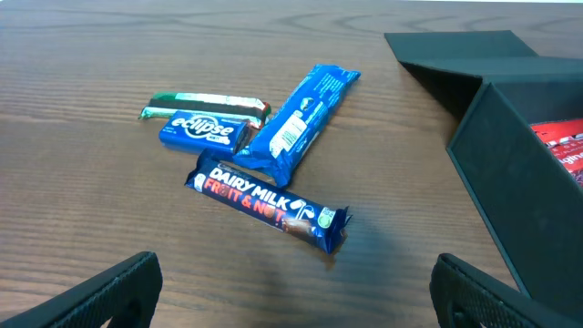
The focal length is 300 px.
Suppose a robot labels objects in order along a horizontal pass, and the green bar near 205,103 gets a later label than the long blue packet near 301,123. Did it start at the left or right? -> Right
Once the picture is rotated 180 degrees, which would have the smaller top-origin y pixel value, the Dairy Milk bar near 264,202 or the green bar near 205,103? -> The Dairy Milk bar
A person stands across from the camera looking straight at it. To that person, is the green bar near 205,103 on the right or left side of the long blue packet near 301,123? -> Right
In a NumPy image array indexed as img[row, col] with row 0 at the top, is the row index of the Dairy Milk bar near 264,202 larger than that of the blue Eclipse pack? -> Yes
